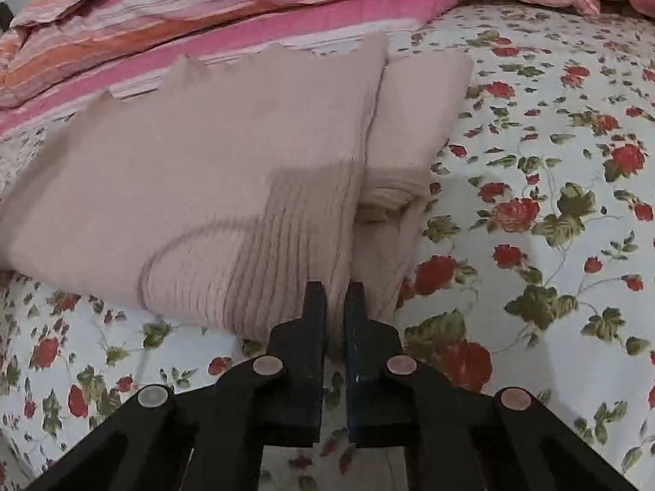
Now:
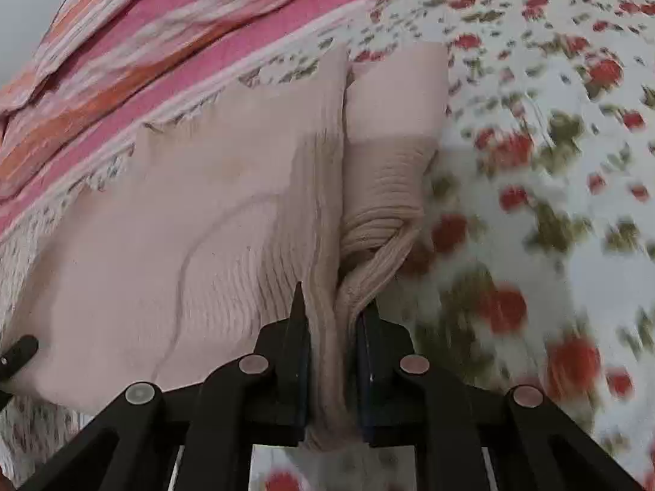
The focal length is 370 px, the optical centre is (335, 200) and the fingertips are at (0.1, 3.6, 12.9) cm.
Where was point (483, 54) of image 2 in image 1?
[512, 106]
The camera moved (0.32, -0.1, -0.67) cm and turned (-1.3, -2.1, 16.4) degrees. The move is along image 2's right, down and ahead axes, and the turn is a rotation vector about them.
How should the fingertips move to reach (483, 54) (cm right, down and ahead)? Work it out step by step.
In image 1: (512, 106)
Lens distortion: too large to triangulate
Estimated depth ≈ 21.2 cm
Right of the camera ≈ 9.6 cm
Down from the camera ≈ -9.4 cm
From the fingertips = (right, down, depth) − fingertips = (9.6, -9.4, 21.2) − (0.1, 3.6, 12.9) = (9.5, -13.0, 8.3) cm
Is that point where the fingertips would close? no
